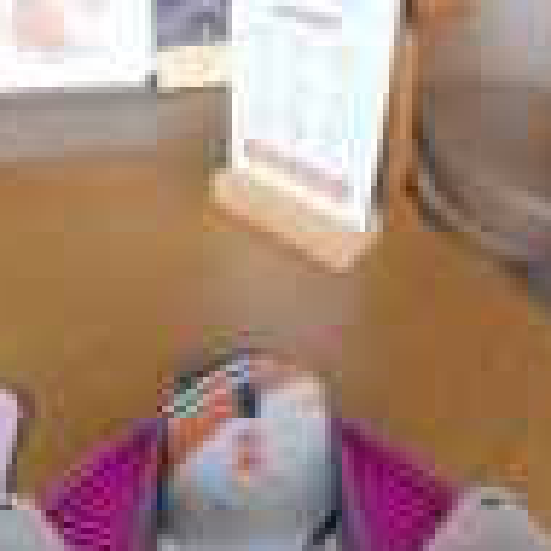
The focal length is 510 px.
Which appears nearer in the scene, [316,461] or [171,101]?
[316,461]

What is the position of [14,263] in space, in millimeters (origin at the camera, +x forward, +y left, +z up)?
(272, 153, 4)

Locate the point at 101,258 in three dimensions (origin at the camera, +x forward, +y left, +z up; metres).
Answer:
(0.281, 0.100, 0.009)

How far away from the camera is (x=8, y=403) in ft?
0.665

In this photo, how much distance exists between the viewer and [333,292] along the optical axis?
0.272 meters

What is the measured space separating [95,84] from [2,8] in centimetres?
21.8

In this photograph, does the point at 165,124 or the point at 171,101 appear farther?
the point at 171,101

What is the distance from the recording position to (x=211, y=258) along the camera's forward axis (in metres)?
0.286

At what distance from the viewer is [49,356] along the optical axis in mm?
227

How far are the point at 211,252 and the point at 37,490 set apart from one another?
16.3 centimetres

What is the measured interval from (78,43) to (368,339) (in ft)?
2.166

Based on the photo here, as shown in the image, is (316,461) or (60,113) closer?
(316,461)

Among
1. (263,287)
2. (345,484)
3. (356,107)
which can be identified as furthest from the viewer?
(263,287)

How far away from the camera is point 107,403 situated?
0.699 ft

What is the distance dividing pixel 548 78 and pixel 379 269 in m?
0.814

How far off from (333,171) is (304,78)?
2.09 inches

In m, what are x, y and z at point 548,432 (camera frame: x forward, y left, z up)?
(0.209, -0.130, -0.077)

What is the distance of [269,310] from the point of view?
26.0 cm

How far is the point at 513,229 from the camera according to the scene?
0.556 metres

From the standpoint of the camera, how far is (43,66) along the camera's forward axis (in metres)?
0.662

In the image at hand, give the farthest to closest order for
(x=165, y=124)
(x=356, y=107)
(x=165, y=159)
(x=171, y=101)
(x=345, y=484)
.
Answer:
(x=171, y=101) → (x=165, y=124) → (x=165, y=159) → (x=356, y=107) → (x=345, y=484)

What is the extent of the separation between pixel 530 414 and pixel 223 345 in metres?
0.154

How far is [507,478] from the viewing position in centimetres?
19.3
